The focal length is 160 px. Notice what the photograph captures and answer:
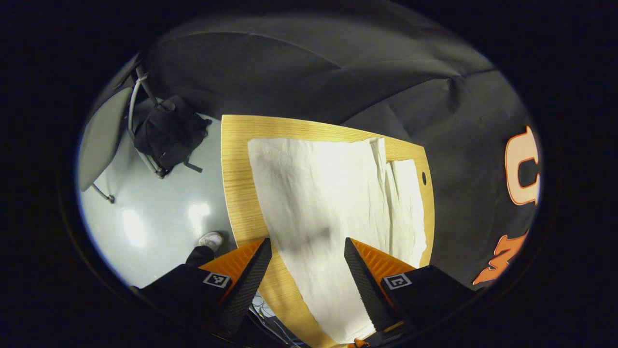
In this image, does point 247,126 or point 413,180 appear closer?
point 247,126

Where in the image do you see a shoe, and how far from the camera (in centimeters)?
(211, 240), 66.9 centimeters

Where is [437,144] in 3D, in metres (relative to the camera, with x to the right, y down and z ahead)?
(0.641, -0.188, 0.555)

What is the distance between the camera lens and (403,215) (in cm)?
36.1

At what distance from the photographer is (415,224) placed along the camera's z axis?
16.05 inches

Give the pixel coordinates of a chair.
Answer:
(104,140)

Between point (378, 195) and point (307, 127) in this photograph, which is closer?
point (307, 127)

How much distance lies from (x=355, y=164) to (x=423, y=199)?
0.45m

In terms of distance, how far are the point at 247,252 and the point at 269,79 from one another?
645mm

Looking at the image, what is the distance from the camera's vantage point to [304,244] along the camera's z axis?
0.637 feet

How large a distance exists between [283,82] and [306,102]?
0.521ft

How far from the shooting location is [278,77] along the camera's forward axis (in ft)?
1.54

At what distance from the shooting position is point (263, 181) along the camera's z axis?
18.1 centimetres

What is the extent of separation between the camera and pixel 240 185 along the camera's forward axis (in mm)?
167

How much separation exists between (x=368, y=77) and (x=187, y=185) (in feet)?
3.62

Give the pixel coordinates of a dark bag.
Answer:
[168,133]

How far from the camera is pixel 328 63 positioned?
0.39 m

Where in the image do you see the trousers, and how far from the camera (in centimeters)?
(318, 193), 21.9 centimeters

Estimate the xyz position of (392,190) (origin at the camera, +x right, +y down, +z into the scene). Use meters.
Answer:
(0.200, 0.034, 0.328)

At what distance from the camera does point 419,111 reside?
1.625 feet

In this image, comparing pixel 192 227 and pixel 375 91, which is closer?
pixel 375 91
